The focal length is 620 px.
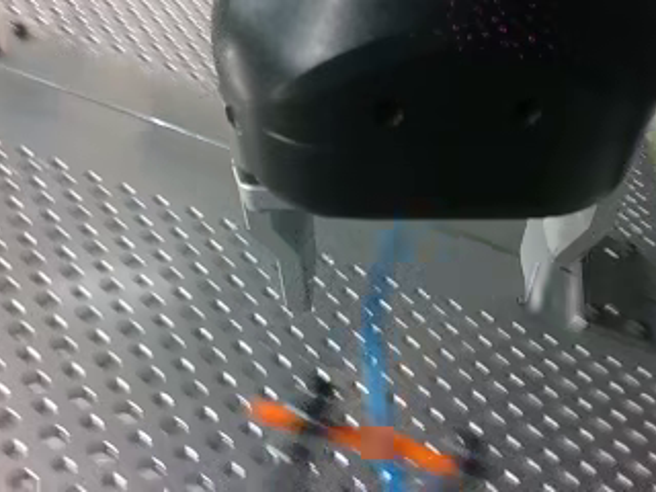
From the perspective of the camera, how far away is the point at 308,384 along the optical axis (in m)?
0.295

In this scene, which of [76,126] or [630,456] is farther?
[76,126]

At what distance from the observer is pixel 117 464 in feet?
0.818

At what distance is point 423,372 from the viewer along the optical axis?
0.316 m

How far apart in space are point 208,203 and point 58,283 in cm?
9.7

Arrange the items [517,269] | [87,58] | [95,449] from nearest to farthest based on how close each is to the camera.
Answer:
[95,449]
[517,269]
[87,58]

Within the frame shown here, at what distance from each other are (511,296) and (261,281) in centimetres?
15.3

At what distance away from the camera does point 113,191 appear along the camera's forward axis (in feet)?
1.182

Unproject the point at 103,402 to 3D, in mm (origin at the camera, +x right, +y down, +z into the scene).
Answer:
(-93, 66, 267)

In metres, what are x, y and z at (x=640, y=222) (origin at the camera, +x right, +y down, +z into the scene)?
(0.244, -0.019, 0.471)

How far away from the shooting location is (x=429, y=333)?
33.6 centimetres

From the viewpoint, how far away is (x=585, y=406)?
0.325 metres

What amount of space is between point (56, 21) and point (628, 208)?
0.456 meters

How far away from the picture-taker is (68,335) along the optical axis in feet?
0.940

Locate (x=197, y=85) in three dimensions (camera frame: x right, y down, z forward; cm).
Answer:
(-9.3, -11.6, 46.2)

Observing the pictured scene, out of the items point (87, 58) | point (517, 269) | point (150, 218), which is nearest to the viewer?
point (150, 218)

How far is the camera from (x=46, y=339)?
0.283m

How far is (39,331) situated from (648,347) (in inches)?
13.20

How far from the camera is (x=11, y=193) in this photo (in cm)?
34.2

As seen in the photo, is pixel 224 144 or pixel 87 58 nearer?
pixel 224 144

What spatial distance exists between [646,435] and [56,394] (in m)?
0.289

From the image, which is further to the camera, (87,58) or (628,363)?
(87,58)

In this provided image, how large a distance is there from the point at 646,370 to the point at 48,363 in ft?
1.043
